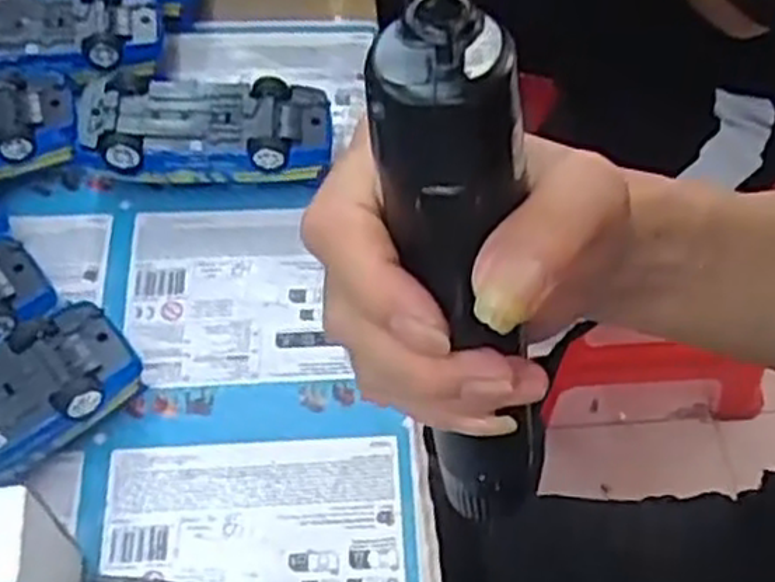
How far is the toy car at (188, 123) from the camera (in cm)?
51.8
